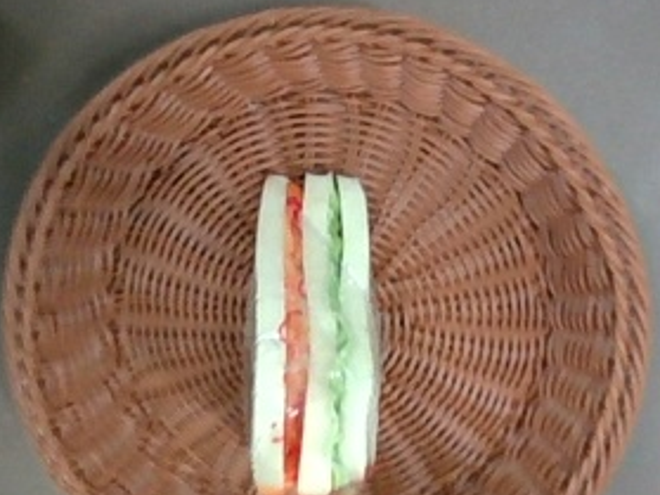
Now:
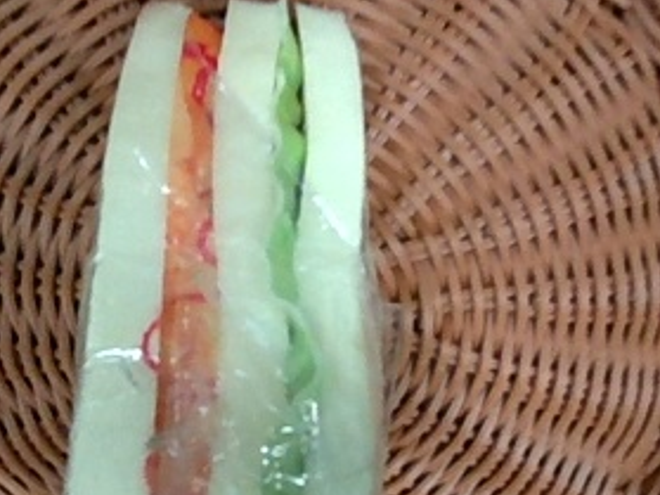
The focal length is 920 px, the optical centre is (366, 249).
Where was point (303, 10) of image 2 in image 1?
[340, 178]
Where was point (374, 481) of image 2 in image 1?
[372, 387]
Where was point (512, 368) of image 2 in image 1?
[450, 342]
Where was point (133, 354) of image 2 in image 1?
[275, 335]
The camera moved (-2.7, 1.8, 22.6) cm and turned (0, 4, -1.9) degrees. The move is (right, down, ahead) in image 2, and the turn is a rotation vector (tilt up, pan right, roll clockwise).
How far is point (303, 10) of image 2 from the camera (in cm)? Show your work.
Match in image 1: (340, 178)
Lens distortion: small
Corrected for the turn = (340, 178) rotated by (0, -4, 1.9) degrees = (278, 176)
Parallax in y = 176 − 10 = 166 px
Pixels from centre = 176 − 249 = -73 px
Depth = (focal length × move down − pixels from centre × move ahead) ÷ parallax = (920 × 1.8 − (-73) × 22.6) ÷ 166 = (1656 − (-1649.8)) ÷ 166 = 3305.8 ÷ 166 = 19.9 cm
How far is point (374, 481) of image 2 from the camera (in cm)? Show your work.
Match in image 1: (372, 387)
Lens distortion: small
Corrected for the turn = (372, 387) rotated by (0, -4, 1.9) degrees = (303, 386)
Parallax in y = 386 − 481 = -95 px
Pixels from centre = 386 − 249 = 137 px
Depth = (focal length × move down − pixels from centre × move ahead) ÷ parallax = (920 × 1.8 − 137 × 22.6) ÷ (-95) = (1656 − 3096.2) ÷ (-95) = -1440.2 ÷ (-95) = 15.2 cm
